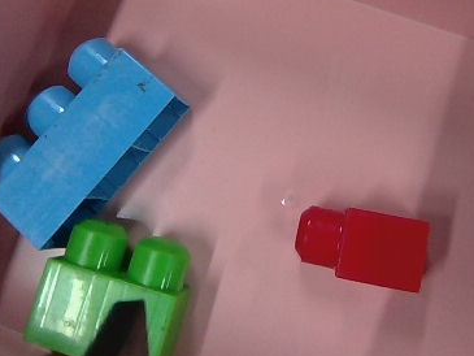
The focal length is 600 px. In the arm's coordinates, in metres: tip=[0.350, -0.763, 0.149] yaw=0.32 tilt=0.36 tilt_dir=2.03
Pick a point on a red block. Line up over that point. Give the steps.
Red block: at (374, 248)
Where the gripper would land: (326, 287)
Offset right in the picture: about 0.021 m
Offset up in the picture: about 0.017 m
Picture right, in the arm's axes = (cos(yaw), sin(yaw)) = (cos(0.32), sin(0.32)) = (0.949, 0.315)
Picture up, in the arm's axes = (-sin(yaw), cos(yaw)) = (-0.315, 0.949)
Move = offset right * picture right + offset up * picture up = 0.021 * (0.949, 0.315) + 0.017 * (-0.315, 0.949) = (0.015, 0.023) m
New position = tip + move = (0.350, -0.763) + (0.015, 0.023) = (0.365, -0.740) m
Length of the move = sqrt(0.015^2 + 0.023^2) = 0.027 m
Lined up to begin with (within 0.02 m)? 0.027 >= 0.02, so no
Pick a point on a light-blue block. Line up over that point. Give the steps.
Light-blue block: at (100, 133)
Where the gripper would land: (326, 287)
Offset right in the picture: about -0.104 m
Offset up in the picture: about 0.072 m
Picture right, in the arm's axes = (cos(yaw), sin(yaw)) = (cos(0.32), sin(0.32)) = (0.949, 0.315)
Picture up, in the arm's axes = (-sin(yaw), cos(yaw)) = (-0.315, 0.949)
Move = offset right * picture right + offset up * picture up = -0.104 * (0.949, 0.315) + 0.072 * (-0.315, 0.949) = (-0.121, 0.036) m
New position = tip + move = (0.350, -0.763) + (-0.121, 0.036) = (0.229, -0.727) m
Length of the move = sqrt((-0.121)^2 + 0.036^2) = 0.126 m
Lined up to begin with (within 0.02 m)? 0.126 >= 0.02, so no
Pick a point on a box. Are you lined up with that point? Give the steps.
Box: at (374, 47)
Where the gripper would land: (326, 287)
Offset right in the picture: about 0.030 m
Offset up in the picture: about 0.121 m
Picture right, in the arm's axes = (cos(yaw), sin(yaw)) = (cos(0.32), sin(0.32)) = (0.949, 0.315)
Picture up, in the arm's axes = (-sin(yaw), cos(yaw)) = (-0.315, 0.949)
Move = offset right * picture right + offset up * picture up = 0.030 * (0.949, 0.315) + 0.121 * (-0.315, 0.949) = (-0.010, 0.124) m
New position = tip + move = (0.350, -0.763) + (-0.010, 0.124) = (0.340, -0.639) m
Length of the move = sqrt((-0.010)^2 + 0.124^2) = 0.124 m
Lined up (within 0.02 m)? 0.124 >= 0.02, so no
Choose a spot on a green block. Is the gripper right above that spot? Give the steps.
Green block: at (82, 282)
Where the gripper would land: (326, 287)
Offset right in the picture: about -0.111 m
Offset up in the picture: about 0.005 m
Picture right, in the arm's axes = (cos(yaw), sin(yaw)) = (cos(0.32), sin(0.32)) = (0.949, 0.315)
Picture up, in the arm's axes = (-sin(yaw), cos(yaw)) = (-0.315, 0.949)
Move = offset right * picture right + offset up * picture up = -0.111 * (0.949, 0.315) + 0.005 * (-0.315, 0.949) = (-0.107, -0.030) m
New position = tip + move = (0.350, -0.763) + (-0.107, -0.030) = (0.243, -0.793) m
Length of the move = sqrt((-0.107)^2 + (-0.030)^2) = 0.111 m
Lined up (within 0.02 m)? 0.111 >= 0.02, so no
